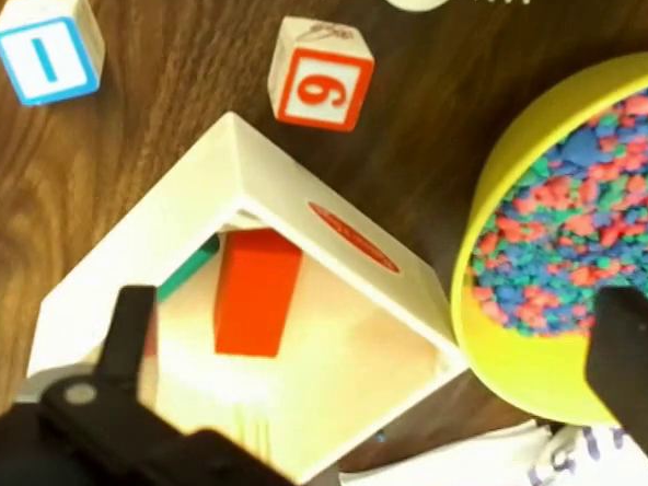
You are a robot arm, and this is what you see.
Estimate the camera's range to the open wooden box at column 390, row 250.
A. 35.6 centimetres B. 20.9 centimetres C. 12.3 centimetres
A. 35.6 centimetres
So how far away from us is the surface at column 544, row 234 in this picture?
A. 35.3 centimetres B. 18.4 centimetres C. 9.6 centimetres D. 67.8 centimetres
A. 35.3 centimetres
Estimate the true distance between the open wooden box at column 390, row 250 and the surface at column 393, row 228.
1.8 centimetres
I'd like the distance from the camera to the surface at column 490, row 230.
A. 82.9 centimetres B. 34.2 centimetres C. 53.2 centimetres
B. 34.2 centimetres
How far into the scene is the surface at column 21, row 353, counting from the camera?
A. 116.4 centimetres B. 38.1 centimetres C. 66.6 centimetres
B. 38.1 centimetres
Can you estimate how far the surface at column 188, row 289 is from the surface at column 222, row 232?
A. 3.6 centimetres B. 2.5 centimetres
A. 3.6 centimetres
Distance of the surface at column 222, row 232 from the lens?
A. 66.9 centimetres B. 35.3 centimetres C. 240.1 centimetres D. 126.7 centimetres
B. 35.3 centimetres
